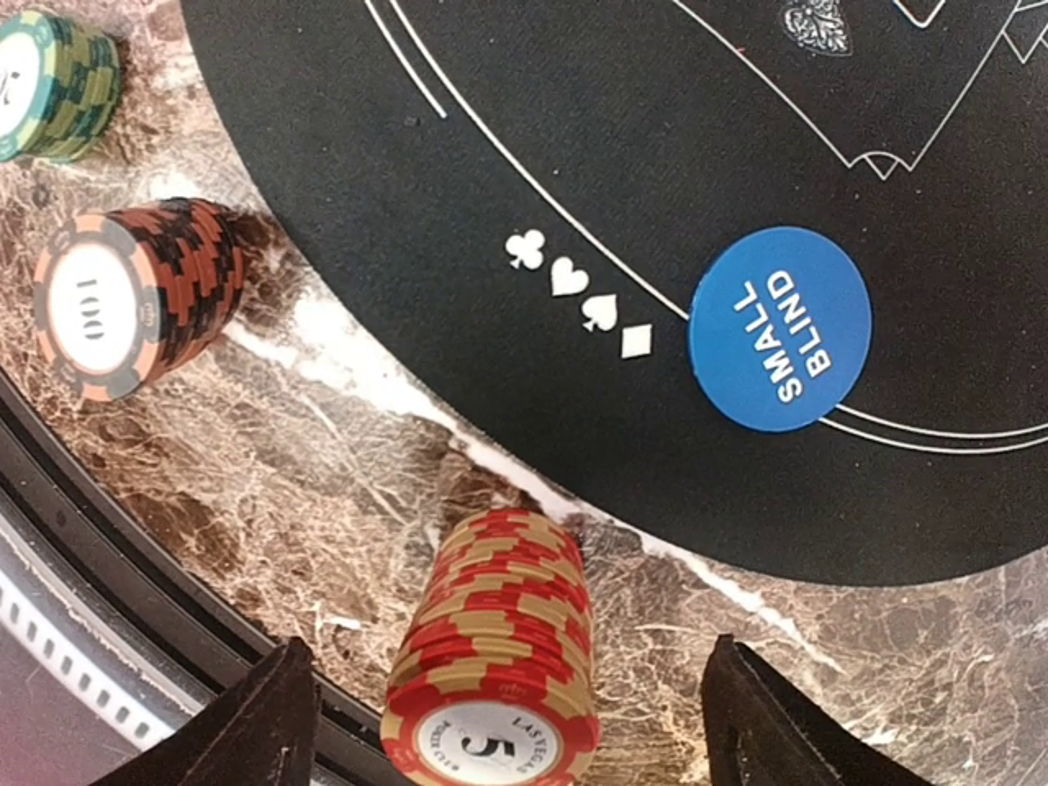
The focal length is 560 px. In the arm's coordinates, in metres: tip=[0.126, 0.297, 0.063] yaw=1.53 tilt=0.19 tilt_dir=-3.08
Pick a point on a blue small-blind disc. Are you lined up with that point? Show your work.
Blue small-blind disc: at (780, 329)
Spot straight below the gripper: (511, 678)
Gap right in the picture ≈ 0.062 m
Gap up in the picture ≈ 0.058 m
Picture right, in the arm's axes = (cos(yaw), sin(yaw)) = (cos(1.53), sin(1.53)) = (0.041, 0.999)
Picture up, in the arm's axes = (-sin(yaw), cos(yaw)) = (-0.999, 0.041)
Move = gap right × picture right + gap up × picture up = 0.062 × (0.041, 0.999) + 0.058 × (-0.999, 0.041) = (-0.055, 0.064) m
Target = tip + move = (0.126, 0.297) + (-0.055, 0.064) = (0.071, 0.361) m
Length of the move = √((-0.055)² + 0.064²) = 0.084 m
Lined up (within 0.02 m)? 0.084 ≥ 0.02, so no
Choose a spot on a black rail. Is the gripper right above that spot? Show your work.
Black rail: at (100, 559)
Spot straight below the gripper: (511, 678)
Gap right in the picture ≈ -0.145 m
Gap up in the picture ≈ -0.020 m, after correcting for the viewing angle (in raw pixels, the point is above the landing spot)
Picture right, in the arm's axes = (cos(yaw), sin(yaw)) = (cos(1.53), sin(1.53)) = (0.041, 0.999)
Picture up, in the arm's axes = (-sin(yaw), cos(yaw)) = (-0.999, 0.041)
Move = gap right × picture right + gap up × picture up = -0.145 × (0.041, 0.999) + (-0.020) × (-0.999, 0.041) = (0.014, -0.146) m
Target = tip + move = (0.126, 0.297) + (0.014, -0.146) = (0.140, 0.151) m
Length of the move = √(0.014² + (-0.146)²) = 0.147 m
Lined up (within 0.02 m)? 0.147 ≥ 0.02, so no
